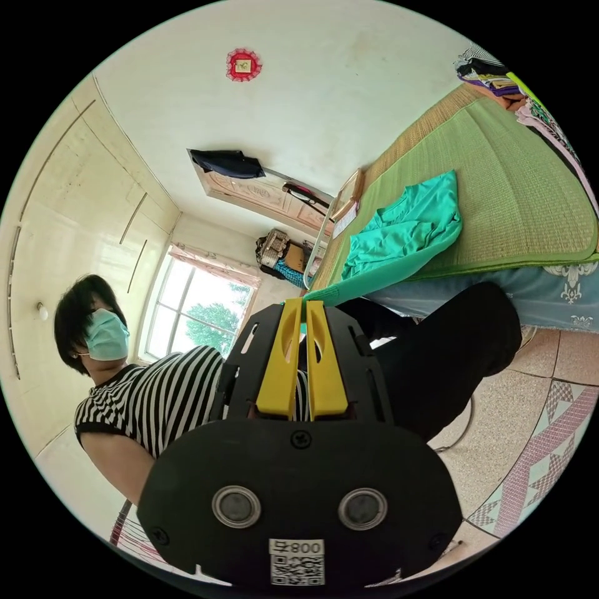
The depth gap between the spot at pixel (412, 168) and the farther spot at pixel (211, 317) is 3.09 m.
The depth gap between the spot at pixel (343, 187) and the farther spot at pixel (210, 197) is 0.97 m.
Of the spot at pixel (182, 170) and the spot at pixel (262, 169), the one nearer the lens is the spot at pixel (262, 169).
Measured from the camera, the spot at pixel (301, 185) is 1.67 m away.
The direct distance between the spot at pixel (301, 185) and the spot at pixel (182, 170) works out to 1.87 m.
